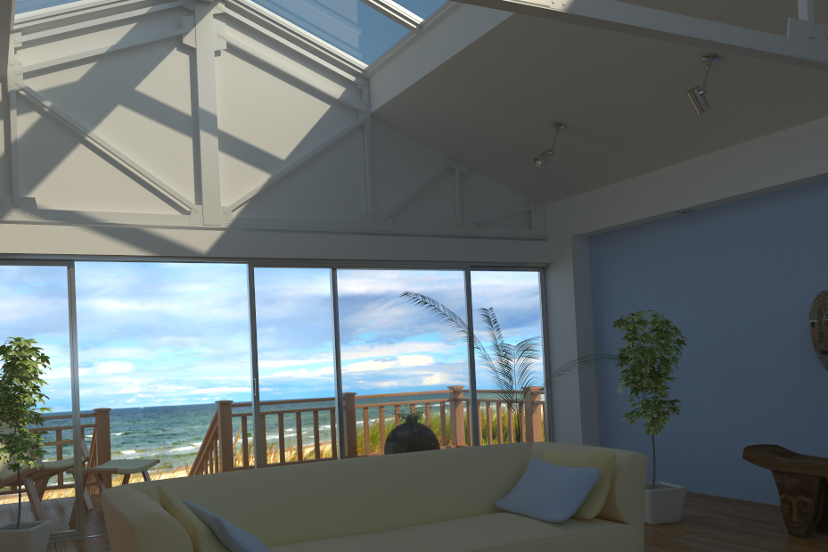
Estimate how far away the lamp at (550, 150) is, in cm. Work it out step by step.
Opposite edges: (562, 122), (537, 166)
True size ≈ 38.4 cm
Apparent size = √((562 - 537)² + (166 - 122)²) = 51 px
Focal length ≈ 790 px
Depth = focal length · true size / apparent size = 790 · 38.4 / 51 = 594.8 cm
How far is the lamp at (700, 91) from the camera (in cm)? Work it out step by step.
Opposite edges: (709, 53), (698, 114)
True size ≈ 36.9 cm
Apparent size = √((709 - 698)² + (114 - 53)²) = 62 px
Depth = focal length · true size / apparent size = 790 · 36.9 / 62 = 470.2 cm
